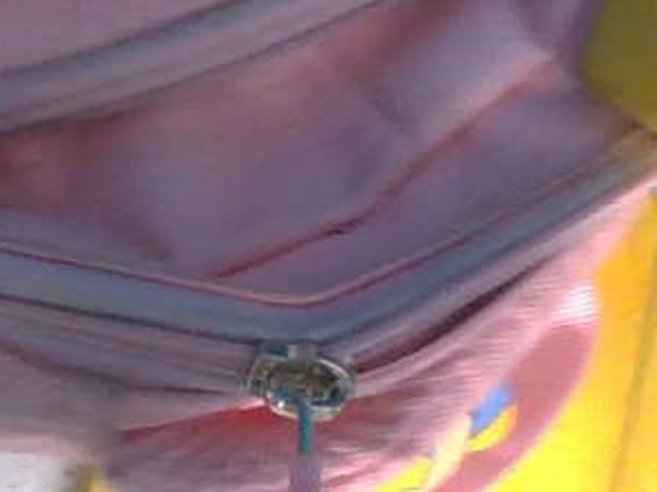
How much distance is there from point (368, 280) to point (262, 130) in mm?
33

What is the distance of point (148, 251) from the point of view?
0.439 ft

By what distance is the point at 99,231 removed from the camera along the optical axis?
13.5cm

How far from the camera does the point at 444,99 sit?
139 millimetres

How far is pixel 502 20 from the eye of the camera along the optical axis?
143mm

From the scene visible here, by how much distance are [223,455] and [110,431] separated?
18 millimetres

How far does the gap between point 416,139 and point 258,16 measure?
3.1 centimetres

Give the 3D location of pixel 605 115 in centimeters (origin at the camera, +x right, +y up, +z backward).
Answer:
(4.4, 2.1, -13.9)

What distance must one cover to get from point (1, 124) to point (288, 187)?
0.046 m

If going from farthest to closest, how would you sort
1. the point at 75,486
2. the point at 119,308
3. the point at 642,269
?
the point at 642,269, the point at 75,486, the point at 119,308

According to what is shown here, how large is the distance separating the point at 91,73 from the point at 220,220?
30 millimetres

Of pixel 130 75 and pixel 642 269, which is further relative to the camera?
pixel 642 269

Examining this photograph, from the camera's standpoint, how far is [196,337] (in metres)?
0.123

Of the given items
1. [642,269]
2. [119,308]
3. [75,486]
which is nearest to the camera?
[119,308]

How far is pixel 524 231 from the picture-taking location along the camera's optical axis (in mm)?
130

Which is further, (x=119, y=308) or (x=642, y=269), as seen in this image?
(x=642, y=269)

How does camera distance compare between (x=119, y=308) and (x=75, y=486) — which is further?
(x=75, y=486)

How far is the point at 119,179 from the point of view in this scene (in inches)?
5.39

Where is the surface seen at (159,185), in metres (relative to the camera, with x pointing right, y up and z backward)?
(-0.027, 0.010, -0.136)

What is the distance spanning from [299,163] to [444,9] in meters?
0.036

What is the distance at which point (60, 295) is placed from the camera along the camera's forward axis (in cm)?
12.3

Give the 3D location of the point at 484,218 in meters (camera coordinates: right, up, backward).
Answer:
(0.023, 0.004, -0.131)

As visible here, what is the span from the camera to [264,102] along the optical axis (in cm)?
14.1
